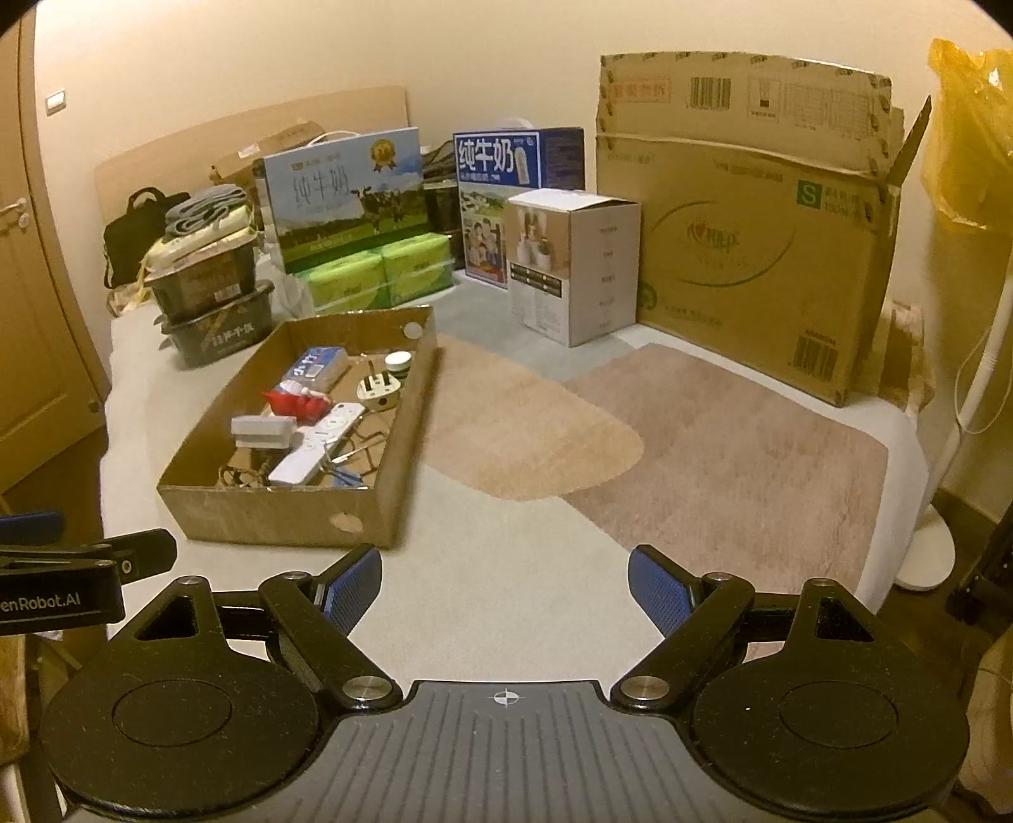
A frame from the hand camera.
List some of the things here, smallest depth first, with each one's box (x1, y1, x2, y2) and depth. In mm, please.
1. shallow cardboard box: [158, 306, 436, 547], 335 mm
2. white power strip: [268, 403, 366, 486], 414 mm
3. large cardboard box: [596, 58, 931, 405], 453 mm
4. red plastic object: [263, 389, 332, 425], 473 mm
5. large cardboard box: [504, 189, 640, 346], 532 mm
6. plastic food container: [144, 228, 257, 324], 598 mm
7. blue milk carton box: [263, 128, 428, 273], 653 mm
8. blue milk carton box: [454, 127, 585, 289], 662 mm
9. plastic food container: [162, 280, 274, 367], 665 mm
10. black bag: [103, 187, 190, 289], 1099 mm

